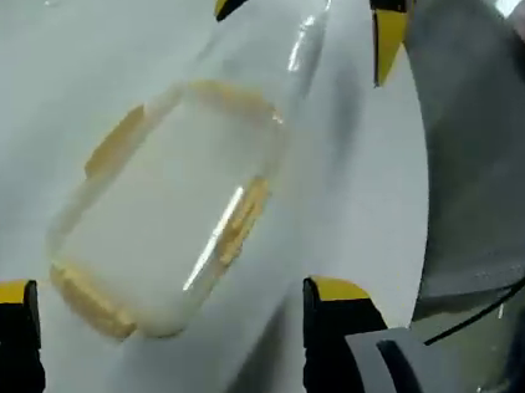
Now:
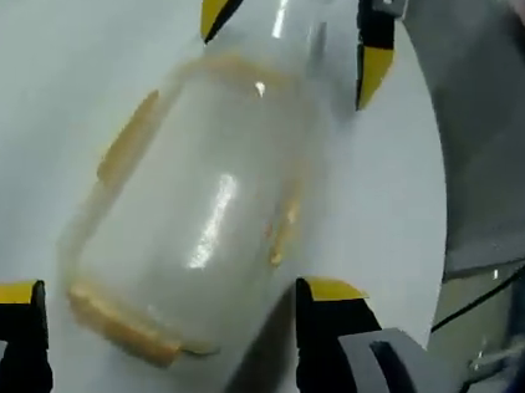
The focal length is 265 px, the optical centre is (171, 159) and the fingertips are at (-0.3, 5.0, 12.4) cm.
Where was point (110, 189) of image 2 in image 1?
[95, 185]
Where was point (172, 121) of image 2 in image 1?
[158, 133]
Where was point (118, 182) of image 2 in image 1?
[104, 181]
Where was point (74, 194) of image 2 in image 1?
[67, 184]
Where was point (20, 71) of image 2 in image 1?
[40, 77]
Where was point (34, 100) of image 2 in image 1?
[48, 104]
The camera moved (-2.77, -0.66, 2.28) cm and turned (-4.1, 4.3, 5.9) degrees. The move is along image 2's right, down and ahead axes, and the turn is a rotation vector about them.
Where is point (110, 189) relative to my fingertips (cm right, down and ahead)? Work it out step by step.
Same point in image 1: (95, 185)
Lens distortion: small
Corrected for the turn = (95, 185) rotated by (4.1, -4.3, -5.9) degrees = (76, 175)
Disparity in x = 76 − 110 = -34 px
Pixels from centre = 76 − 171 = -95 px
Depth = (focal length × move right − pixels from centre × move ahead) ÷ disparity = (265 × (-2.77) − (-95) × 2.28) ÷ (-34) = (-734.05 − (-216.6)) ÷ (-34) = -517.45 ÷ (-34) = 15.2 cm
Right of the camera = (x − centre x) × depth ÷ focal length = (110 − 171) × 15.2 ÷ 265 = -3.5 cm
Down from the camera = (y − centre y) × depth ÷ focal length = (189 − 159) × 15.2 ÷ 265 = 1.7 cm
From the fingertips = (right, down, depth) − fingertips = (-3.5, 1.7, 15.2) − (-0.3, 5.0, 12.4) = (-3.2, -3.3, 2.8) cm
Is that point where the fingertips would close? no
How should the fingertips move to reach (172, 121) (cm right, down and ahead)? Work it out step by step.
Same point in image 1: (158, 133)
Lens distortion: small
Corrected for the turn = (158, 133) rotated by (4.1, -4.3, -5.9) degrees = (134, 116)
Disparity in x = 134 − 172 = -38 px
Pixels from centre = 134 − 171 = -37 px
Depth = (focal length × move right − pixels from centre × move ahead) ÷ disparity = (265 × (-2.77) − (-37) × 2.28) ÷ (-38) = (-734.05 − (-84.36)) ÷ (-38) = -649.69 ÷ (-38) = 17.1 cm
Right of the camera = (x − centre x) × depth ÷ focal length = (172 − 171) × 17.1 ÷ 265 = 0.1 cm
Down from the camera = (y − centre y) × depth ÷ focal length = (121 − 159) × 17.1 ÷ 265 = -2.5 cm
From the fingertips = (right, down, depth) − fingertips = (0.1, -2.5, 17.1) − (-0.3, 5.0, 12.4) = (0.4, -7.5, 4.7) cm
Is that point where the fingertips would close? no
